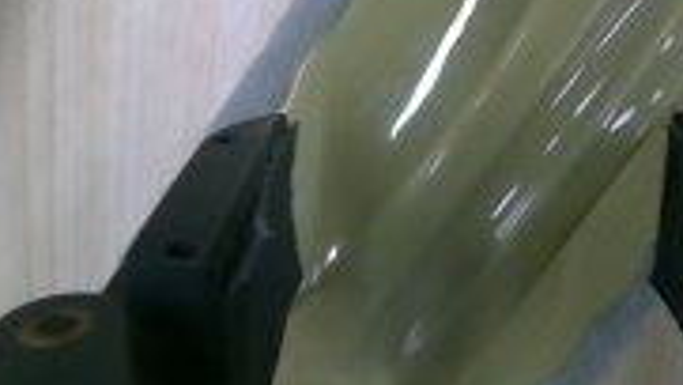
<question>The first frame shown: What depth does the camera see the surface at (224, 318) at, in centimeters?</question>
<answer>7.4</answer>
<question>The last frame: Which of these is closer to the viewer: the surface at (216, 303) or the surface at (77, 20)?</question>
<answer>surface at (216, 303)</answer>
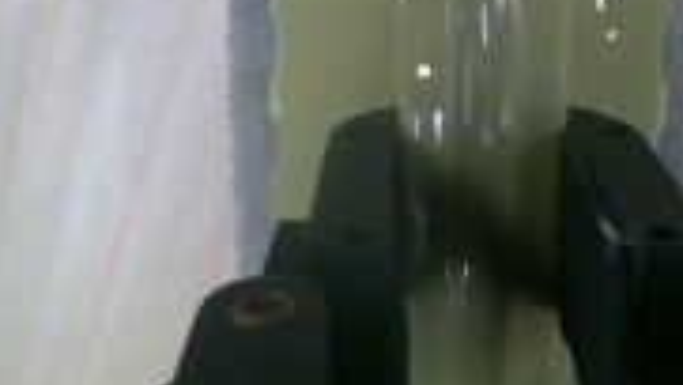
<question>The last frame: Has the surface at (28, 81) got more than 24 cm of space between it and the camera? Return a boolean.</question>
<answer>false</answer>
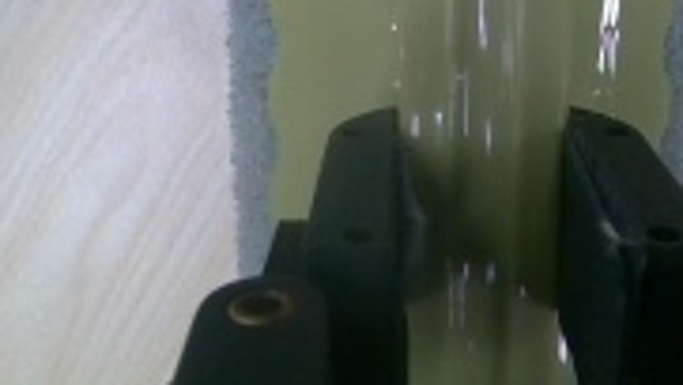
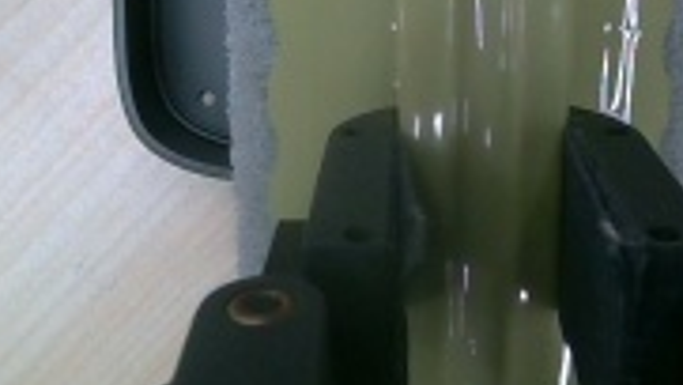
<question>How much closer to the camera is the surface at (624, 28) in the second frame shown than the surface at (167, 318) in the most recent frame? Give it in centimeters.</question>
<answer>14.9</answer>
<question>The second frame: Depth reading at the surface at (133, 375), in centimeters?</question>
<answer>20.9</answer>
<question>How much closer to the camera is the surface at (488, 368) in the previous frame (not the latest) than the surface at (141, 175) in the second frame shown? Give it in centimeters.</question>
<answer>9.7</answer>
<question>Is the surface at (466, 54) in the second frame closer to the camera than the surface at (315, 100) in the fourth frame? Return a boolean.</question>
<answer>true</answer>
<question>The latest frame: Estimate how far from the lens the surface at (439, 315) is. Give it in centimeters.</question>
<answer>9.8</answer>
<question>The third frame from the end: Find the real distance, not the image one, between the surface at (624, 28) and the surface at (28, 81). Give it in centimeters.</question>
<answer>13.7</answer>
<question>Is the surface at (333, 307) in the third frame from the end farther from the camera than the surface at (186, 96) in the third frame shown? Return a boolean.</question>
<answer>false</answer>
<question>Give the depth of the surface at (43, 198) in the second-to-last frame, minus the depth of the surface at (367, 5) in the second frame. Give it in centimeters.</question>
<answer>14.8</answer>
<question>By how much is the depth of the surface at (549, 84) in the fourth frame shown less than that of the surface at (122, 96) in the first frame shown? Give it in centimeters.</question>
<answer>6.9</answer>
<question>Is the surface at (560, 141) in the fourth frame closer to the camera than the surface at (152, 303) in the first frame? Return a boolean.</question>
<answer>false</answer>
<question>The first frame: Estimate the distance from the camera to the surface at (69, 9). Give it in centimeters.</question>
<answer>15.9</answer>
